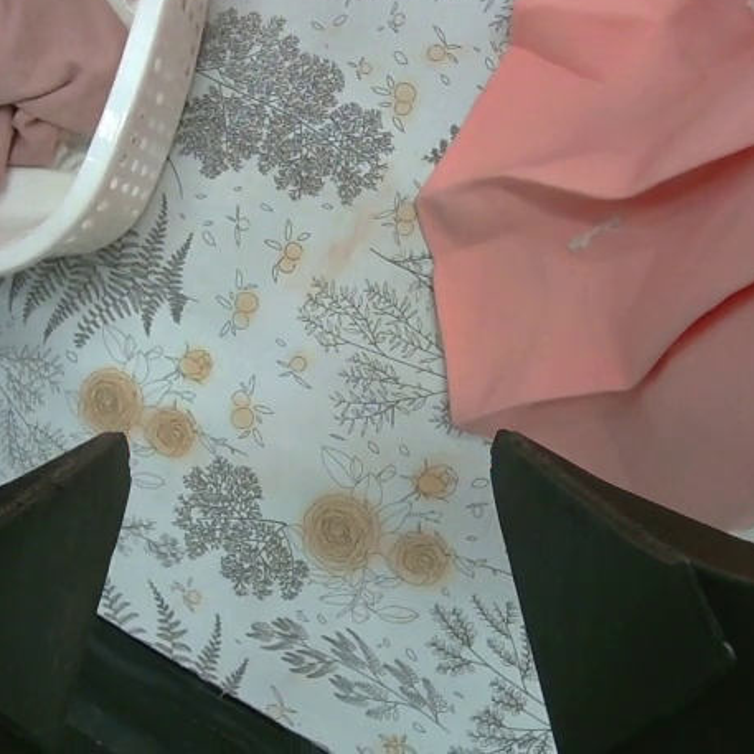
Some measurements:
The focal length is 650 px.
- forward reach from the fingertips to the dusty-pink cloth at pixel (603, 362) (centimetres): 8.6
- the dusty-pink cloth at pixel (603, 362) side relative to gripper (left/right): right
